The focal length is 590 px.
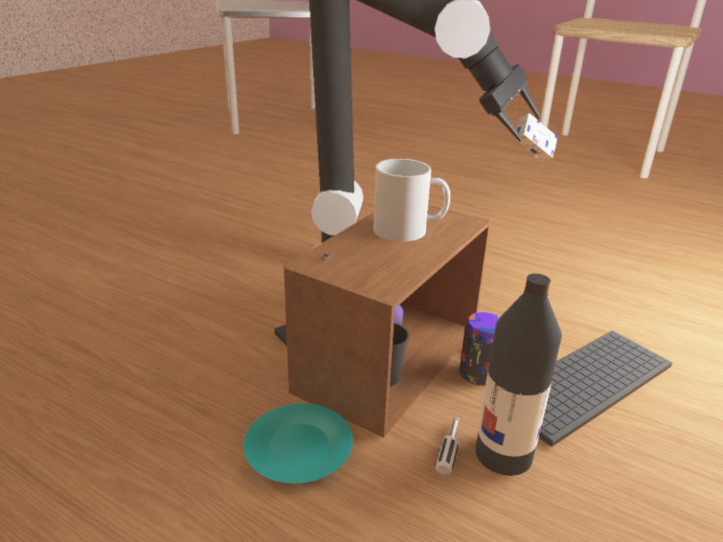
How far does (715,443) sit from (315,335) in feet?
2.182

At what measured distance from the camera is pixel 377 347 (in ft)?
2.828

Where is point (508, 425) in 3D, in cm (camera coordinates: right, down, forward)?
(20.8, 21.8, 82.9)

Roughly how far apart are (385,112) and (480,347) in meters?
1.971

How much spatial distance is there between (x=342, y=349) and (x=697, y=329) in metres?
0.802

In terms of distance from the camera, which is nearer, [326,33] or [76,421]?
[76,421]

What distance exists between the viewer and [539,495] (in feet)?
2.763

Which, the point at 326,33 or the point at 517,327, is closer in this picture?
the point at 517,327

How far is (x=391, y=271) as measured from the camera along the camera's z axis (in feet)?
2.966

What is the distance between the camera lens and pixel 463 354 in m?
1.049

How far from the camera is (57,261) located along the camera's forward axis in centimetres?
141.3

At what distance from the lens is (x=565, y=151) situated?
2.313 m

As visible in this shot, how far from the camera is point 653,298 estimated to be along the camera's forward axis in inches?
52.74

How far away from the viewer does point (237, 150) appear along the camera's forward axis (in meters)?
2.201

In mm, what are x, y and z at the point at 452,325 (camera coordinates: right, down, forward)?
(186, 111, 1207)

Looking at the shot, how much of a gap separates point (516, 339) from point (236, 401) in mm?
492

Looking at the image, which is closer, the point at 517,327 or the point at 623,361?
the point at 517,327
